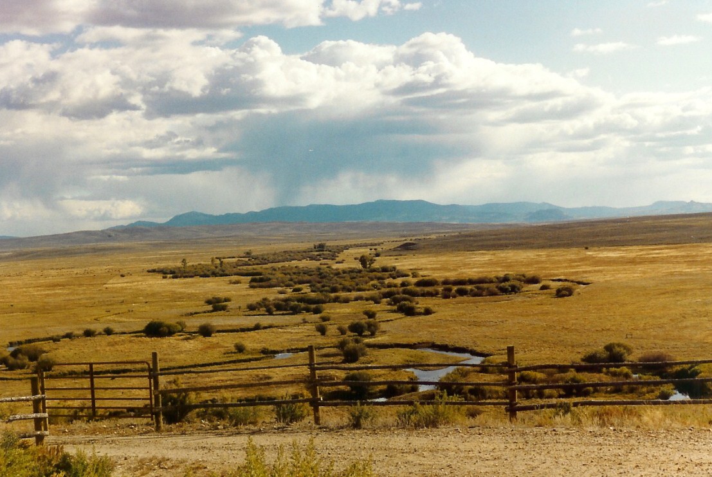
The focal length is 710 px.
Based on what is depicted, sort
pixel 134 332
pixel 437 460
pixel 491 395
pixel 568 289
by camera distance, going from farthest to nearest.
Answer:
pixel 568 289
pixel 134 332
pixel 491 395
pixel 437 460

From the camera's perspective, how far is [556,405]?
50.5 feet

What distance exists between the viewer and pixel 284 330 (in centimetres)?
4575

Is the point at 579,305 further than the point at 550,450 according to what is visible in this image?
Yes

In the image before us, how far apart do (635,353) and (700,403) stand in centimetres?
1742

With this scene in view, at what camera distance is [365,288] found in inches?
2815

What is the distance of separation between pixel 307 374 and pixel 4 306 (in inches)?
2037

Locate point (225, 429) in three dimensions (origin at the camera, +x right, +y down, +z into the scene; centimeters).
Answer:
(-305, 445, 1658)

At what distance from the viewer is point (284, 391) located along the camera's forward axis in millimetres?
28000

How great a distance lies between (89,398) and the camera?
61.1 feet

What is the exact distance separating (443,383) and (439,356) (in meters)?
20.3

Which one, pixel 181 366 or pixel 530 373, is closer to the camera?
pixel 530 373

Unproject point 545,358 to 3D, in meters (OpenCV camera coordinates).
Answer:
(8.43, 5.36, 31.61)

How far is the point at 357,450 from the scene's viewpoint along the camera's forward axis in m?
13.0

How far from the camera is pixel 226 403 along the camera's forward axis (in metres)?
16.7

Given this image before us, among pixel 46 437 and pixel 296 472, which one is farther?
pixel 46 437

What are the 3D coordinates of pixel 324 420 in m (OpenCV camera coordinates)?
(-0.73, 4.24, 16.53)

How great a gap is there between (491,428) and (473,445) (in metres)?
1.63

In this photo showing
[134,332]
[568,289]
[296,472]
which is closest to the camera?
[296,472]

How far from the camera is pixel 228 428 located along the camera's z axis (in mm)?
16656

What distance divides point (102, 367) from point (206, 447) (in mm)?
23381

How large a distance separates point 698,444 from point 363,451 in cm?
580

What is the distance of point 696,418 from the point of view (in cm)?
1433
